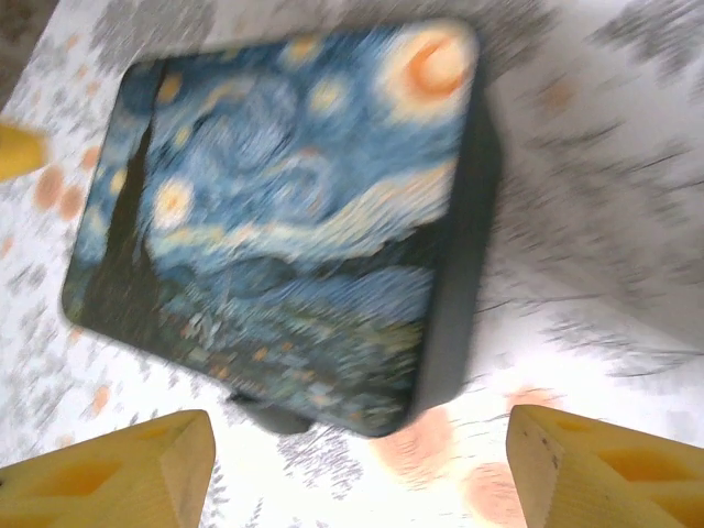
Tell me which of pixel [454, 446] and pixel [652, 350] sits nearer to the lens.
Going with pixel [652, 350].
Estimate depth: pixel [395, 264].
I'd say 4.9 inches.
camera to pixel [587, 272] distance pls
It's 6.6 inches away.
